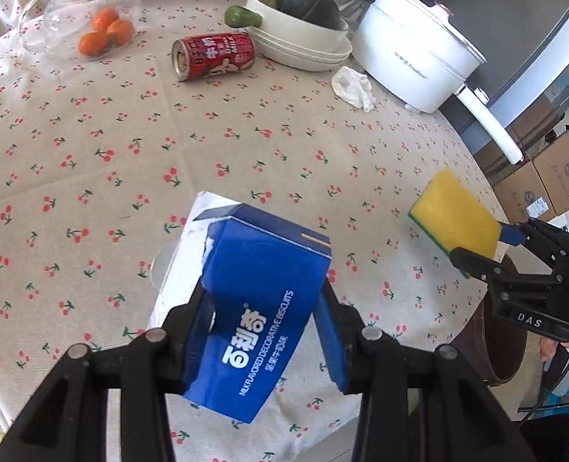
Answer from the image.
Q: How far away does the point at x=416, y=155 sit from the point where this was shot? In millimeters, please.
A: 344
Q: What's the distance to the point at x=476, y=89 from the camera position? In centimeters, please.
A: 36.7
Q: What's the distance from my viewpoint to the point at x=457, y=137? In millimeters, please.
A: 463
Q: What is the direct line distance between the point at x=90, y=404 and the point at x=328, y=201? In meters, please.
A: 0.237
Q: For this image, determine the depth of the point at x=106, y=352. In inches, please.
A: 2.6
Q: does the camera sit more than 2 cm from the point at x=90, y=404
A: Yes
